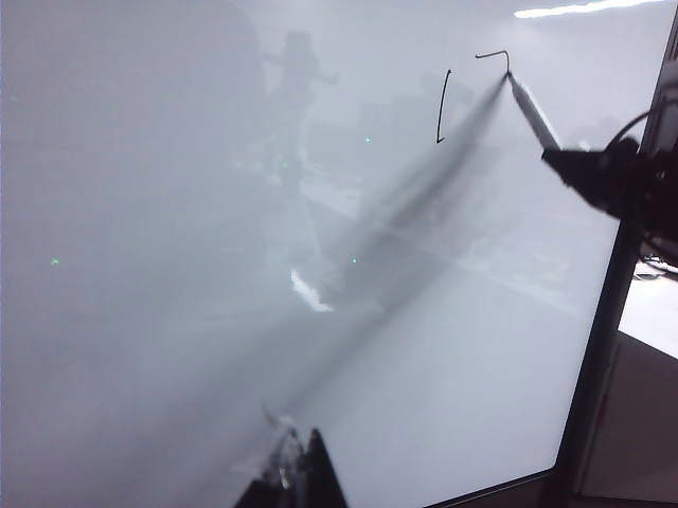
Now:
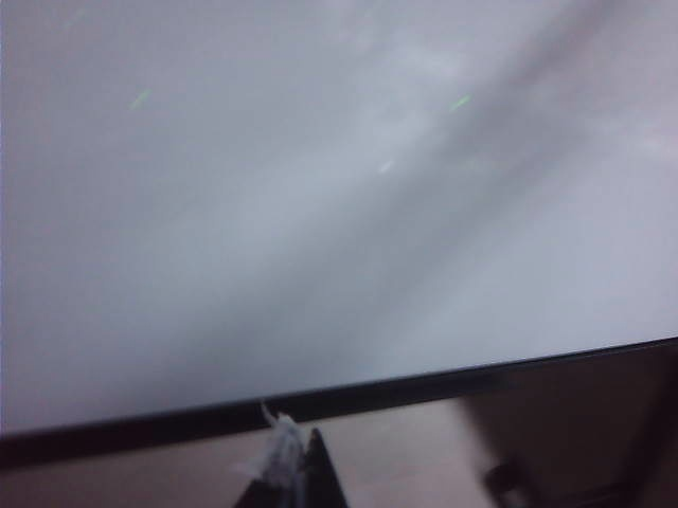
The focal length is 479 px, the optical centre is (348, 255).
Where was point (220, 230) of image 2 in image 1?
[112, 429]
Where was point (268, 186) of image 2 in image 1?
[159, 387]
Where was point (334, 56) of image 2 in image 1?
[218, 283]
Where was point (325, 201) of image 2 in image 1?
[212, 393]
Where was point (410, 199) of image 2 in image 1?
[288, 382]
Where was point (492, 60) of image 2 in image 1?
[345, 277]
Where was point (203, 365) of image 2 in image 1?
out of view
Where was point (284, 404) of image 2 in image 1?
out of view
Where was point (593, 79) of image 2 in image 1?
[425, 282]
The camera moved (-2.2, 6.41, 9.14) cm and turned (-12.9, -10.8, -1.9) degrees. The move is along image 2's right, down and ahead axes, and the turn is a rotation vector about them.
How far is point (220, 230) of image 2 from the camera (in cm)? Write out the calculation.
In image 1: (112, 429)
Lens distortion: small
Without the rotation = (112, 429) rotated by (12.9, 10.8, 1.9) degrees = (221, 301)
Shift in y = 301 - 230 = 71 px
Pixels from centre = 301 - 255 = 46 px
Depth = (focal length × move down - pixels from centre × move ahead) / shift = (479 × 6.41 - 46 × 9.14) / 71 = (3070.39 - 420.44) / 71 = 2649.95 / 71 = 37.3 cm
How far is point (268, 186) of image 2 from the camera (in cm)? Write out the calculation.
In image 1: (159, 387)
Lens distortion: small
Without the rotation = (159, 387) rotated by (12.9, 10.8, 1.9) degrees = (260, 268)
Shift in y = 268 - 186 = 82 px
Pixels from centre = 268 - 255 = 13 px
Depth = (focal length × move down - pixels from centre × move ahead) / shift = (479 × 6.41 - 13 × 9.14) / 82 = (3070.39 - 118.82) / 82 = 2951.57 / 82 = 36.0 cm
